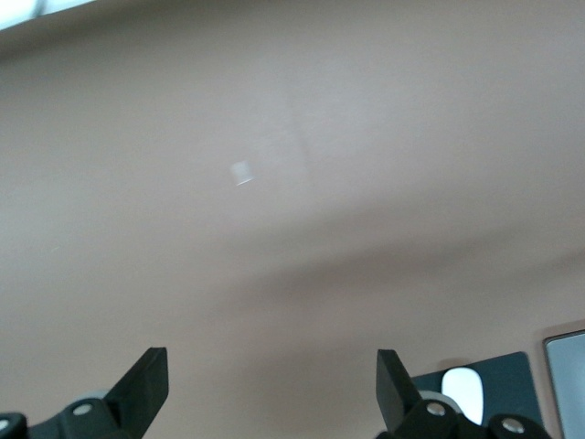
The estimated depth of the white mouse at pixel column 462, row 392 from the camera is 53.9 cm.
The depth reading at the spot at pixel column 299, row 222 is 52.5 cm.
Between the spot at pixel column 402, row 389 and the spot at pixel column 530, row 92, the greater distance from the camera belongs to the spot at pixel column 530, row 92.
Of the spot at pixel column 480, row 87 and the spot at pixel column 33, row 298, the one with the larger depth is the spot at pixel column 33, row 298.
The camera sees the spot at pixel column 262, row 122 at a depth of 50.3 cm.
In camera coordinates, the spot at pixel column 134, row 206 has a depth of 53.6 cm.
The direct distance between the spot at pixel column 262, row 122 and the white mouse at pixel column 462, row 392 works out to 50.6 cm.
